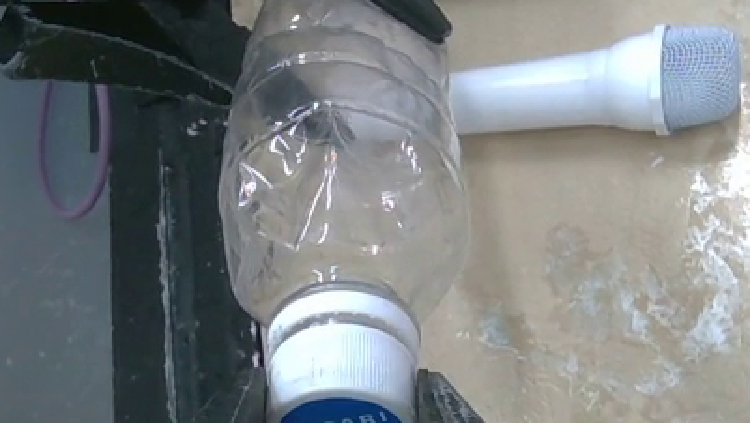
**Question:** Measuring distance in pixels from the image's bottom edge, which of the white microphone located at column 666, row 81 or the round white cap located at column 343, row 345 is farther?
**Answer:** the white microphone

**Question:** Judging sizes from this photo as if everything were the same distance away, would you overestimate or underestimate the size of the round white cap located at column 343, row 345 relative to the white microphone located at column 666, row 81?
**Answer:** overestimate

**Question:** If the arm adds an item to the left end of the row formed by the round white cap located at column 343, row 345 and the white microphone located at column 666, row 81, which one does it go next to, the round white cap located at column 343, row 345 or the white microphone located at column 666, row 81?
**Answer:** the round white cap

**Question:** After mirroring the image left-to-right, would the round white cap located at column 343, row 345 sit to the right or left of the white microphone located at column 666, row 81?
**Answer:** right

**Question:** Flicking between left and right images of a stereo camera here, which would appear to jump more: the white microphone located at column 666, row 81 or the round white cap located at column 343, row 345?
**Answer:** the round white cap

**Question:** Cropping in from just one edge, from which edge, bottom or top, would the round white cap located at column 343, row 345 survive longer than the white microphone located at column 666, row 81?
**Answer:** top

